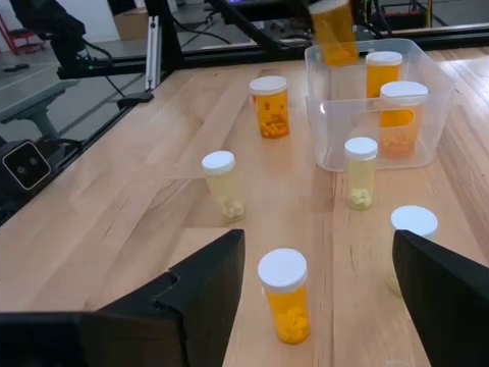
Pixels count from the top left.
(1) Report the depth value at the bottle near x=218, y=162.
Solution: 10.4 inches
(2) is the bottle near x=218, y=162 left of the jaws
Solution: yes
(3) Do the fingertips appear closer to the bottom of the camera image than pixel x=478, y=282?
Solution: no
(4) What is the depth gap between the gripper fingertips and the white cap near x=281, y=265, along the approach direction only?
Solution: 1.8 inches
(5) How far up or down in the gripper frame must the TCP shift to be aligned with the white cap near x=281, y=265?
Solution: down 1.6 inches
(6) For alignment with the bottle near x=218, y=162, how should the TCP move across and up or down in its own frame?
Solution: left 2.7 inches, then down 0.8 inches
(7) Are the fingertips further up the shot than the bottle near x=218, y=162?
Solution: no
